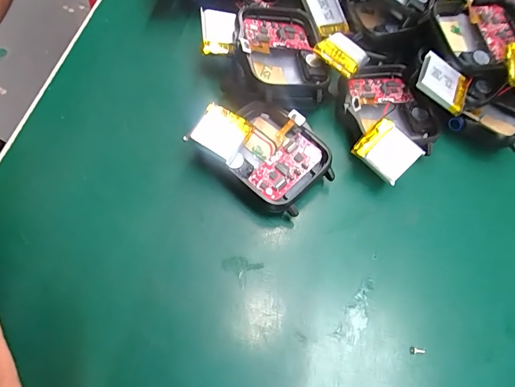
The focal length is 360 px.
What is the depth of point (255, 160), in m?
0.131
